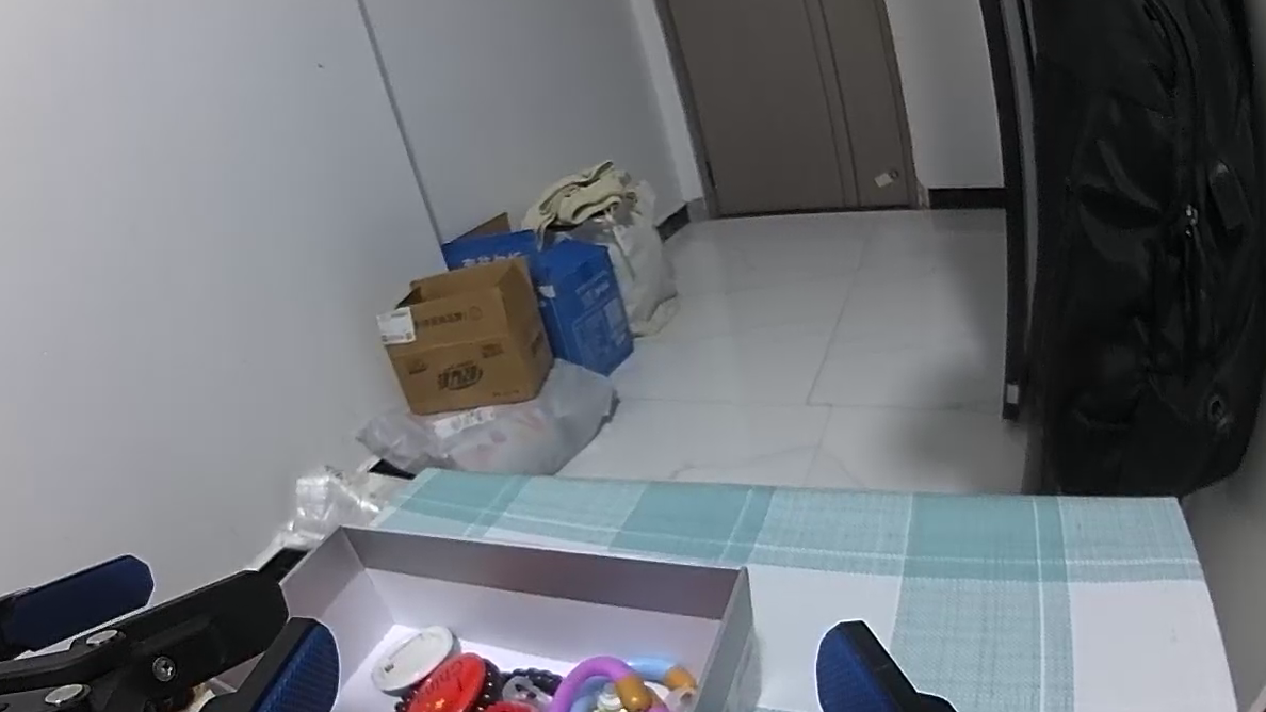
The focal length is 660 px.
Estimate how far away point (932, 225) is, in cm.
184.7
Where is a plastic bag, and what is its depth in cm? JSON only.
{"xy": [530, 437], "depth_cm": 111.6}
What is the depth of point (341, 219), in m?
1.126
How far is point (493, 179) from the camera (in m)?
1.493
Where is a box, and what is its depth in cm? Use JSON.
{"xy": [465, 341], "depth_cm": 112.4}
